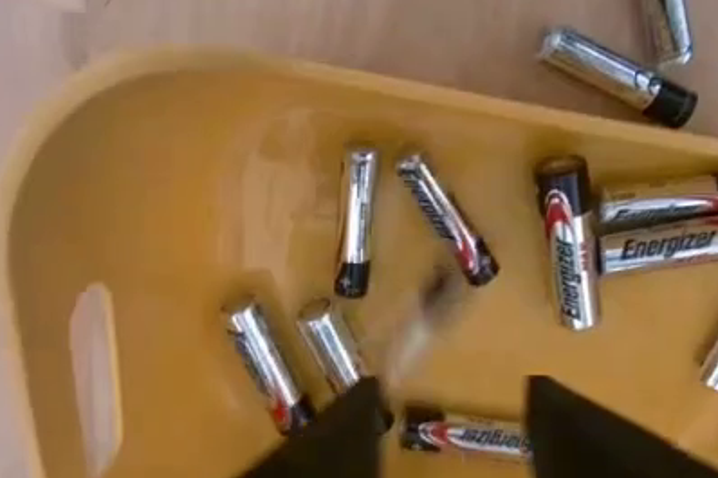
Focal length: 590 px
Scanning the photo from top to bottom, which of the silver battery seen at (662, 0) or the silvery battery seen at (354, 253) would you reach last?
the silvery battery

If the silvery battery seen at (354, 253) shifted slightly left in the frame, would the horizontal distance between the silvery battery seen at (354, 253) and the silver battery seen at (662, 0) shrink?
no

From the camera's view, which side of the silvery battery seen at (354, 253) should I push, left or right, to slide it toward the silver battery seen at (662, 0)?
left

